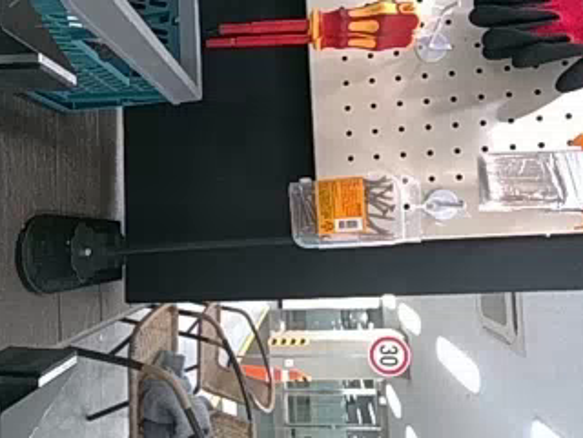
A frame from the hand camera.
Q1. what is distance of the spot at pixel [574, 177] to the camera
A1. Estimated at 353 millimeters.

Q2. How far off is the spot at pixel [301, 93] from the hook seen at [432, 41]?
A2. They're about 160 millimeters apart.

Q3. The spot at pixel [299, 272] is how far from the spot at pixel [574, 177]?
A3. roughly 296 millimeters

